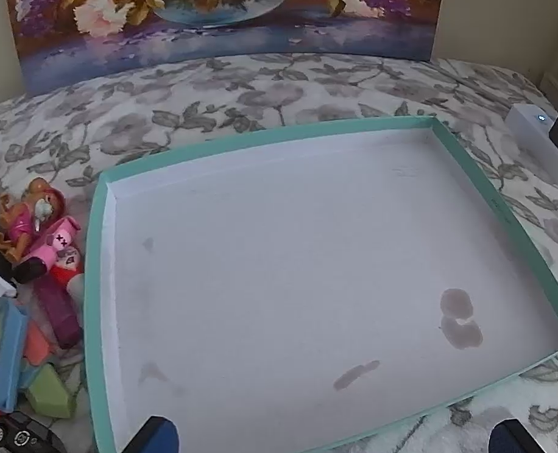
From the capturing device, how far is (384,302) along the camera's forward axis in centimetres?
22.8

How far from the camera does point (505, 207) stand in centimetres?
25.0

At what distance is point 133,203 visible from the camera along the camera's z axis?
0.965 feet

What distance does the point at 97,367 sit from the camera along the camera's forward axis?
0.18 m

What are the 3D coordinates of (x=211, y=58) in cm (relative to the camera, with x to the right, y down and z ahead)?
(-9.6, -23.3, 47.2)

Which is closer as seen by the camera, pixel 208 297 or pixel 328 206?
pixel 208 297

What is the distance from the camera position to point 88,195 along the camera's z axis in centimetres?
31.0

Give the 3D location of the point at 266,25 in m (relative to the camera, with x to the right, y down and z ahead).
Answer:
(-0.025, -0.270, 0.448)

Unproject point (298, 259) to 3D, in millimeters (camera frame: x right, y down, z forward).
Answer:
(13, 22, 251)

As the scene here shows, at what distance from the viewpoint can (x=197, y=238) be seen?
266 mm

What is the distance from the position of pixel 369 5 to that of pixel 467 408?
1.554 feet

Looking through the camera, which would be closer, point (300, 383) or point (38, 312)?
point (300, 383)

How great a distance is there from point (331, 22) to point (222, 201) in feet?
1.04

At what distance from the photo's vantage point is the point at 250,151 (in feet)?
1.01

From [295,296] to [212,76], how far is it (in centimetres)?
32.1

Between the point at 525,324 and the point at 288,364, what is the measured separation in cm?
16.8

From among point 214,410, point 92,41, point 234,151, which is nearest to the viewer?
point 214,410

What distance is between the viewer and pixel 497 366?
0.20m

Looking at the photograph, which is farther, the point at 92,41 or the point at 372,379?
the point at 92,41

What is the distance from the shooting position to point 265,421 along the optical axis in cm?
18.3

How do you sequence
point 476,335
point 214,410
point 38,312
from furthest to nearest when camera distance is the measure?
1. point 38,312
2. point 476,335
3. point 214,410

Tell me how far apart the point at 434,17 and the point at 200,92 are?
0.32 metres

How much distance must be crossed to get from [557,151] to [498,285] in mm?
202
